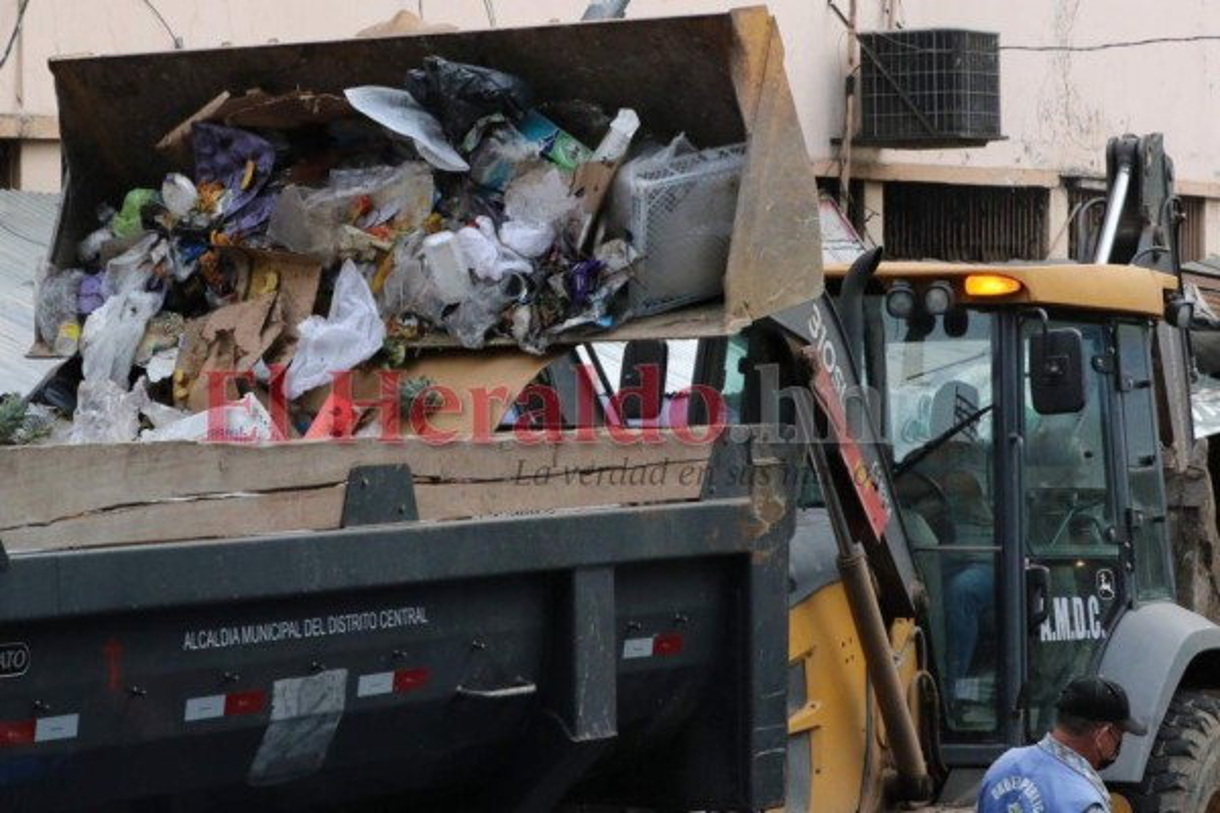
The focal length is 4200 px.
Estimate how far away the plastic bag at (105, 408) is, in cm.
957.8
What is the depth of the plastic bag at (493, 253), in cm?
1013.3
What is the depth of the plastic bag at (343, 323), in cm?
990.6
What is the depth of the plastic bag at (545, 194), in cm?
1033.6
